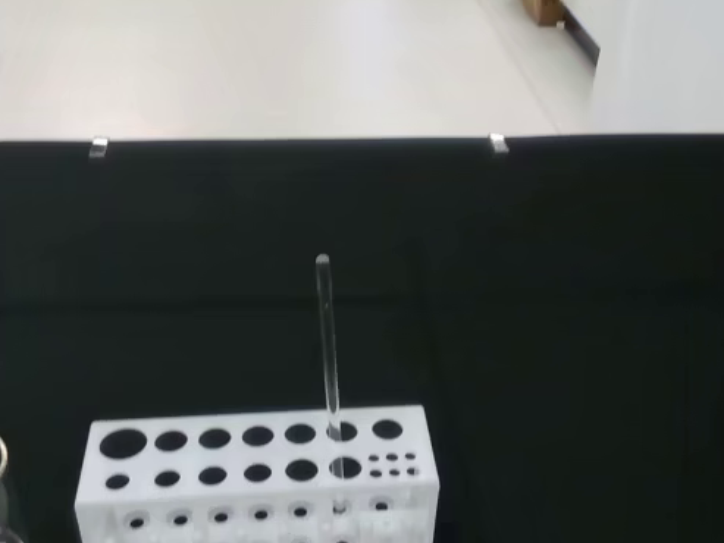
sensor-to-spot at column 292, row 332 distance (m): 0.832
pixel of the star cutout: Star cutout not found.
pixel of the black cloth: column 616, row 354
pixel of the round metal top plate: Not found.
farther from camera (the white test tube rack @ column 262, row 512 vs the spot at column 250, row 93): spot at column 250, row 93
